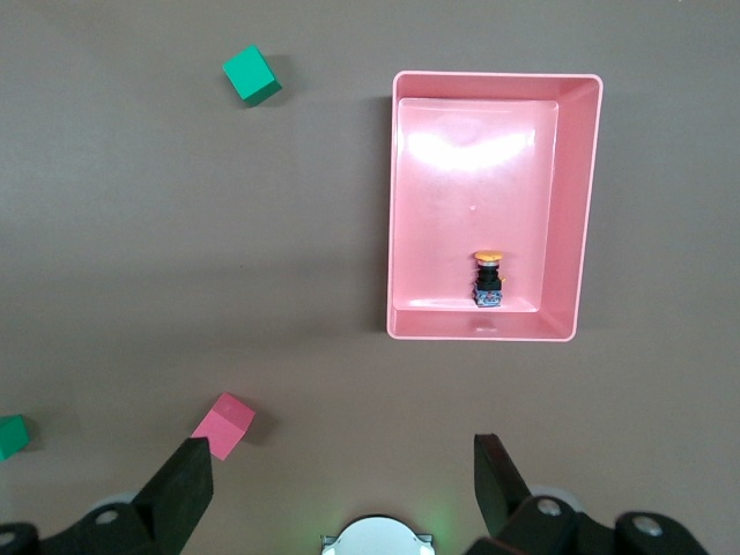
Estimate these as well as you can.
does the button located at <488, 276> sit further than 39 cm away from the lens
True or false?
True
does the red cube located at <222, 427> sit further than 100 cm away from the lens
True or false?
False
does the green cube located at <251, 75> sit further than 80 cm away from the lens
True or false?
False
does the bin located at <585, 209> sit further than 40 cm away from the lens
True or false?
True
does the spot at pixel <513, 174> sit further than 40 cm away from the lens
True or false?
True
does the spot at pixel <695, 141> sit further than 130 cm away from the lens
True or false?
False
